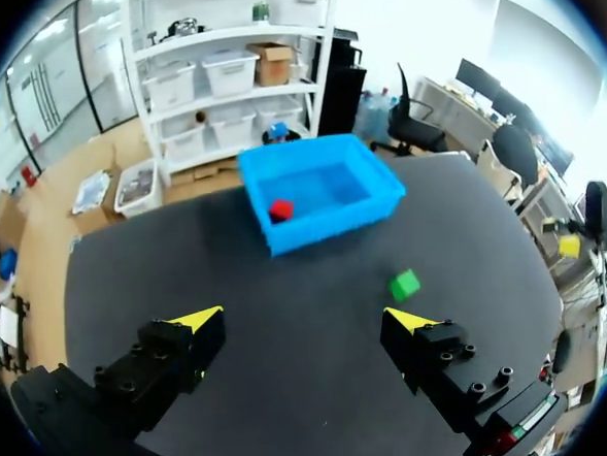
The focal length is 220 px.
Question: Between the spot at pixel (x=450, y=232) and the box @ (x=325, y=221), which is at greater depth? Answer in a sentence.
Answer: Measured from the camera, the farther of the spot at pixel (x=450, y=232) and the box @ (x=325, y=221) is the spot at pixel (x=450, y=232).

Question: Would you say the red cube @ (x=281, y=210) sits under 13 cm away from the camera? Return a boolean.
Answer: False

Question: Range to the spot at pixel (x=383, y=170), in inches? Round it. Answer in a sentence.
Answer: Looking through the camera, the spot at pixel (x=383, y=170) is about 13 in away.

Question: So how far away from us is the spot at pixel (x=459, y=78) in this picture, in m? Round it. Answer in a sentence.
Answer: Seen from the camera, the spot at pixel (x=459, y=78) lies at a depth of 1.76 m.

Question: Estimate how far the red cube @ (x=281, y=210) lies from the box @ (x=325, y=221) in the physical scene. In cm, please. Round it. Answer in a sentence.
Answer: The real-world distance between the box @ (x=325, y=221) and the red cube @ (x=281, y=210) is approximately 7 cm.

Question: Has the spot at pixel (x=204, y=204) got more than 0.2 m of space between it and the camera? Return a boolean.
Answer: True

